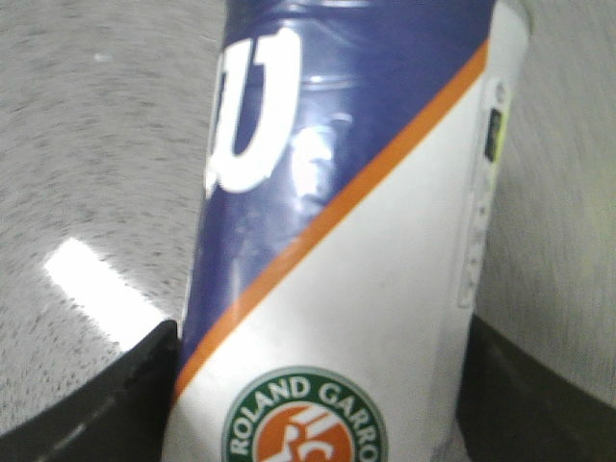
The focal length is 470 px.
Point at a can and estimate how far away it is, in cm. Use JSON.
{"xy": [360, 115], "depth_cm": 8.4}
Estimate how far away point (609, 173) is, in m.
0.262
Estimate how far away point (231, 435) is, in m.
0.090
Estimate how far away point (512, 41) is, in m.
0.094
